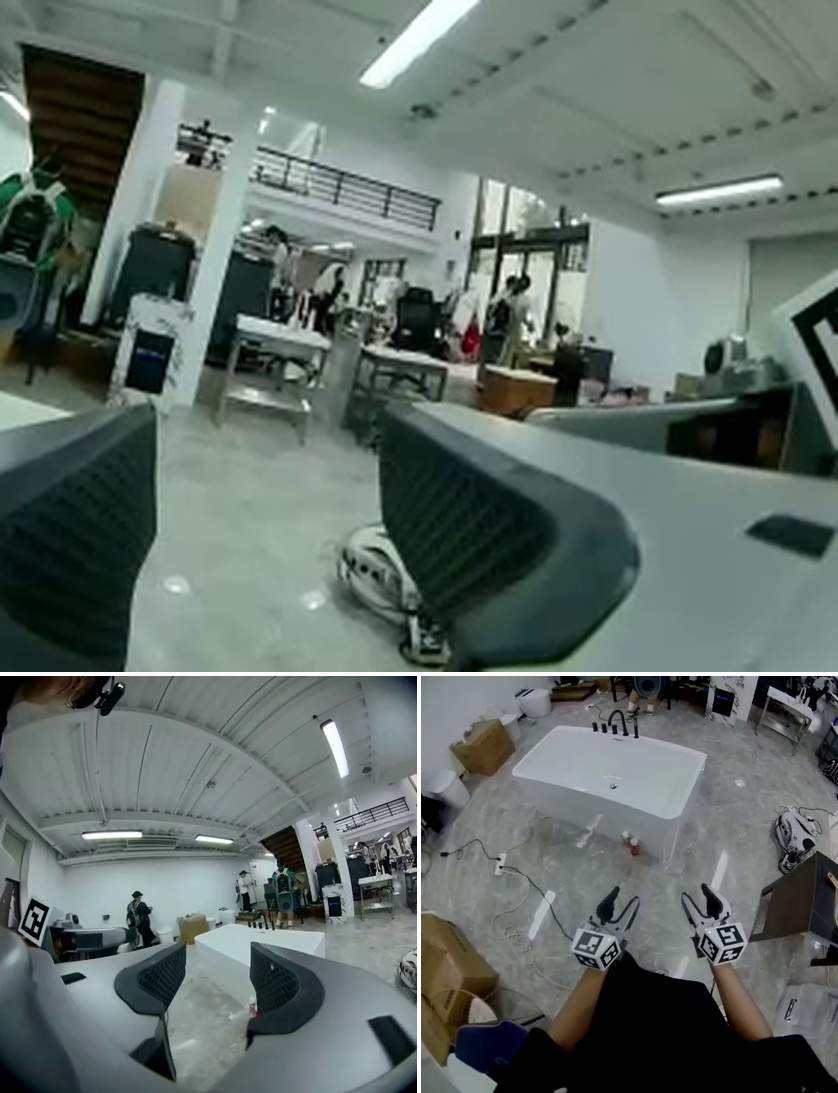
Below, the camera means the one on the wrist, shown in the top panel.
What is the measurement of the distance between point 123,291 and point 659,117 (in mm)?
4553

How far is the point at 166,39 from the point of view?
268.1 cm

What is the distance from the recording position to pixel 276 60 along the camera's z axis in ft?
9.878

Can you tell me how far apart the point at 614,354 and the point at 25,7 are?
24.781 ft

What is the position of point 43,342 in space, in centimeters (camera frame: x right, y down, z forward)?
(-273.7, 23.1, 264.1)

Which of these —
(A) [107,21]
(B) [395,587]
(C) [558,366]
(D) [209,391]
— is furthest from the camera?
(C) [558,366]

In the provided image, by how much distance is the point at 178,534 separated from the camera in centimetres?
178.9

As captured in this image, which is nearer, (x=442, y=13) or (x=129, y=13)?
(x=442, y=13)

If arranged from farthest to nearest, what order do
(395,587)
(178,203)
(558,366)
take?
(558,366) > (178,203) > (395,587)

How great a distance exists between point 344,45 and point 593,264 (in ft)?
16.519

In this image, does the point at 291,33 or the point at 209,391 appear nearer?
the point at 291,33

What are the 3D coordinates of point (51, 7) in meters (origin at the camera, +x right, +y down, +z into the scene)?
(-2.860, -2.555, 2.084)

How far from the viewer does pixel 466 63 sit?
283.2 centimetres

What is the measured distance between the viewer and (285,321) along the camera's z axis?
3.909 metres

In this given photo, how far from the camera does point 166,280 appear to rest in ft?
10.885

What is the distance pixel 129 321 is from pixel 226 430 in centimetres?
107.0

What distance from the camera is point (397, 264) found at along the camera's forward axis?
5.596m

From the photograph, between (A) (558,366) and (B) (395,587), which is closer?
(B) (395,587)

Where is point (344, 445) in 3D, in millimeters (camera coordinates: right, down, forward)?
(-563, 896, 3718)

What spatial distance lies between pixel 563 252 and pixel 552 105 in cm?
342.7

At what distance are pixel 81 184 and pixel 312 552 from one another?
474.5 centimetres

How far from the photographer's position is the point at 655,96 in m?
2.921

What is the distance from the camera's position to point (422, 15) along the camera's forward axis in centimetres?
188.2
